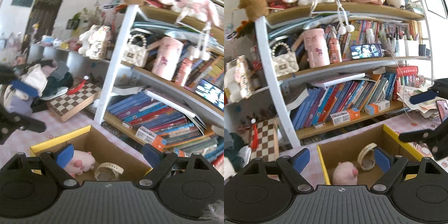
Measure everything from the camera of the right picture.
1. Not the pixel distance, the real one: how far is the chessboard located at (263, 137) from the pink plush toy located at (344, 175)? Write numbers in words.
Three hundred eighty-eight millimetres
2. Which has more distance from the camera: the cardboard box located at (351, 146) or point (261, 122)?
Point (261, 122)
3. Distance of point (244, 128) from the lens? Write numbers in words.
Six hundred twenty-two millimetres
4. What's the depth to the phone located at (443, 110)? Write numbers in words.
Four hundred seventy-one millimetres
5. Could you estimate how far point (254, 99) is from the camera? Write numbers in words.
Seven hundred eleven millimetres
